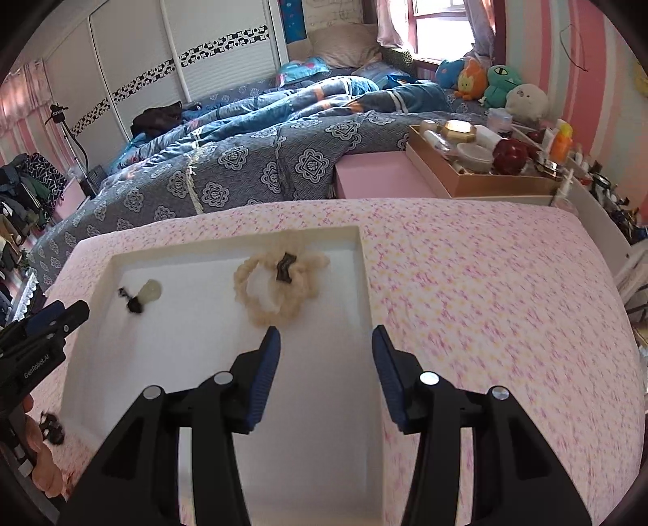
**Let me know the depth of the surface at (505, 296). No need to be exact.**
approximately 20 cm

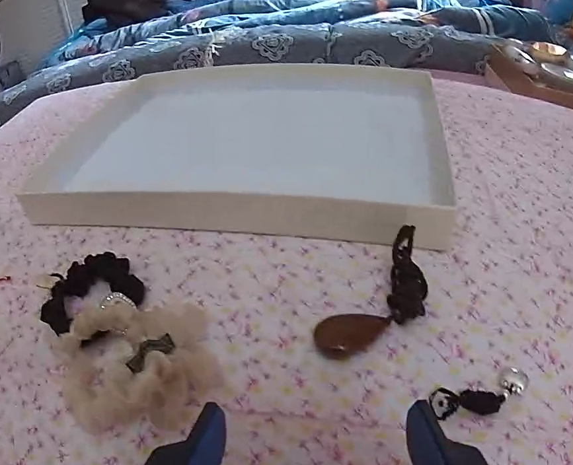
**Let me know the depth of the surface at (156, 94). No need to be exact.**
approximately 47 cm

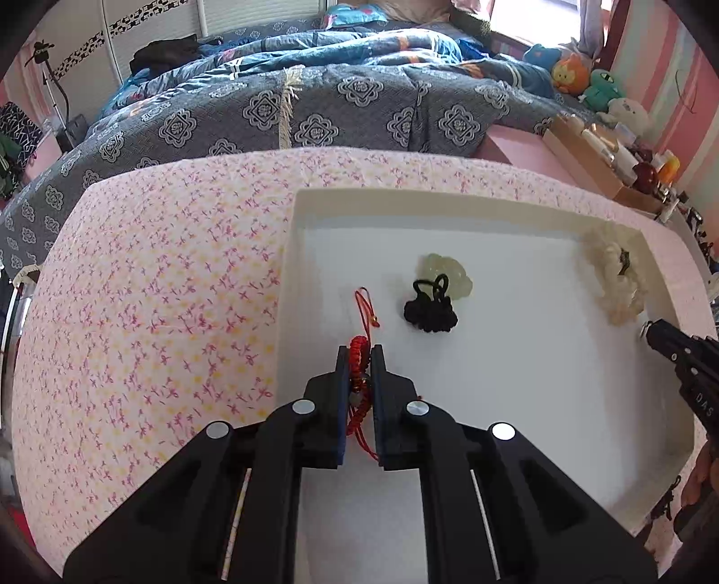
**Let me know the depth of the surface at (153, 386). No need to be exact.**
approximately 12 cm

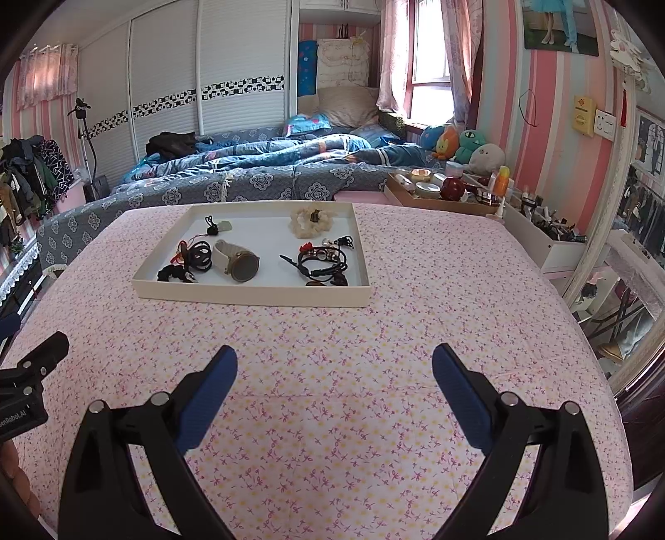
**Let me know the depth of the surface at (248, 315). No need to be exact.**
approximately 29 cm

